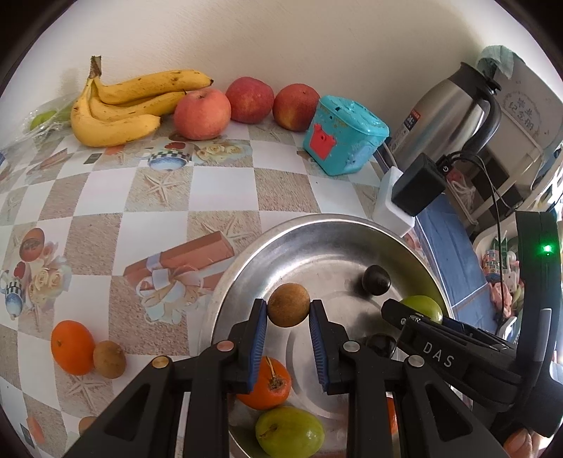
1. how much farther is the spot at pixel (x=463, y=181) compared to the spot at pixel (x=174, y=300)
Answer in millimeters.
257
2. Let me know the depth of the spot at pixel (x=354, y=199). Answer in millimeters.
255
3. i need the depth for the spot at pixel (x=416, y=198)
Answer in millimeters.
207
4. Looking at this photo, would you say the spot at pixel (x=259, y=212) is nearer to the camera than the spot at pixel (x=383, y=100)? Return a boolean.
true
5. Is the spot at pixel (x=116, y=310) less than 200 mm out from the lens? Return a boolean.
true
6. What's the length of the vector from the spot at pixel (x=116, y=310) to the spot at pixel (x=383, y=100) in millimeters?
535
